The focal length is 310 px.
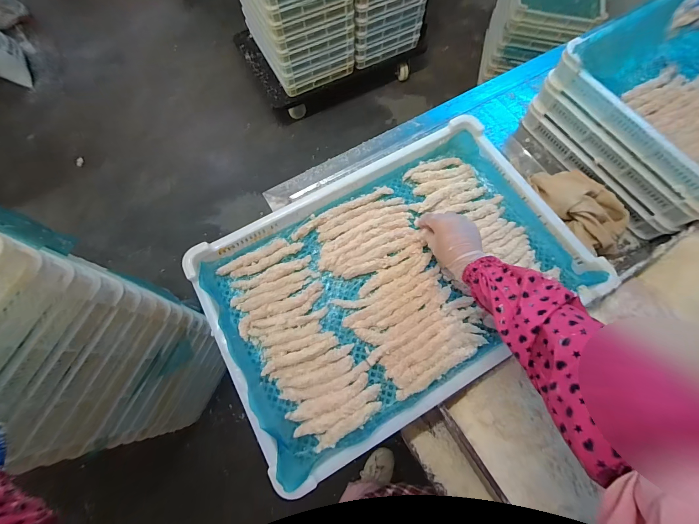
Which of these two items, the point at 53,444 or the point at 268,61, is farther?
the point at 268,61

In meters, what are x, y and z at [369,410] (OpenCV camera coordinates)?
(0.030, 0.219, 0.453)

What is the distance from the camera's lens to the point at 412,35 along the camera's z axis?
172.5 centimetres

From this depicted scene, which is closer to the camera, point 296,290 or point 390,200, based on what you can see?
point 296,290

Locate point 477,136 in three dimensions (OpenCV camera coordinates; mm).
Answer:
(248, -243, 594)

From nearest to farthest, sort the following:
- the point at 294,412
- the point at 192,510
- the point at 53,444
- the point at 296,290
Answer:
the point at 294,412, the point at 296,290, the point at 53,444, the point at 192,510

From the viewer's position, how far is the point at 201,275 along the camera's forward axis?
50.1 cm

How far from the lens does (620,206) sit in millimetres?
592

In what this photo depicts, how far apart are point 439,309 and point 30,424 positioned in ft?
2.55

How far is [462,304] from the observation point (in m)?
0.52

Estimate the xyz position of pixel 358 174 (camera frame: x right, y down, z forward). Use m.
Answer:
(0.017, -0.164, 0.577)

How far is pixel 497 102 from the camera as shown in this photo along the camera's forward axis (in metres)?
0.78

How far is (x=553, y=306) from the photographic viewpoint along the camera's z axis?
1.097 feet

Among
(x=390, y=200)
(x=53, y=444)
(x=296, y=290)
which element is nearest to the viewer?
(x=296, y=290)

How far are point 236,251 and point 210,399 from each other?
3.510 ft

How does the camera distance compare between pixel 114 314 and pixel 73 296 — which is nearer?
pixel 73 296

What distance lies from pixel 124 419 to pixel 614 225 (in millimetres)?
1265

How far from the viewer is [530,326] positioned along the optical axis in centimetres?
32.9

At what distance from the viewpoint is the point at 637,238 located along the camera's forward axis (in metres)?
0.65

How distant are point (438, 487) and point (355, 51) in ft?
6.09

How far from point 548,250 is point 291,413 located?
1.693 ft

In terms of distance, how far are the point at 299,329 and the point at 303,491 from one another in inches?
8.42

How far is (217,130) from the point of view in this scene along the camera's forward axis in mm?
1786
